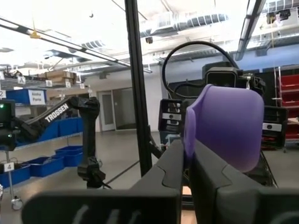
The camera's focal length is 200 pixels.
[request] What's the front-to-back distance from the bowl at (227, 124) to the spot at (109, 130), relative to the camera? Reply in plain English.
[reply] The front-to-back separation from the bowl at (227, 124) back to the spot at (109, 130) is 5.42 m.
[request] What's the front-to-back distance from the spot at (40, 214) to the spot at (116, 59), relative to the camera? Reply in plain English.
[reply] The front-to-back separation from the spot at (40, 214) back to the spot at (116, 59) is 5.06 m.
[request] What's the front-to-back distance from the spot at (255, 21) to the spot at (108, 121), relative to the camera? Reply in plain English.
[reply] The front-to-back separation from the spot at (255, 21) back to the spot at (108, 121) is 2.61 m.
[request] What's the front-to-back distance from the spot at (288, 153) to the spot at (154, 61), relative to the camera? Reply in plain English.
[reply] The front-to-back separation from the spot at (288, 153) back to the spot at (154, 61) is 1.79 m.
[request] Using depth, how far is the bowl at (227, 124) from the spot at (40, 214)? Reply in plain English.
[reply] The distance from the bowl at (227, 124) to the spot at (40, 214) is 0.11 m.
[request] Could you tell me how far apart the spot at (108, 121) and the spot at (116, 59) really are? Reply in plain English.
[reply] The distance separating the spot at (108, 121) and the spot at (116, 59) is roughly 1.63 m.
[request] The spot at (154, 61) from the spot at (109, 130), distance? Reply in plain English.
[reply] The spot at (154, 61) and the spot at (109, 130) are 2.20 m apart.
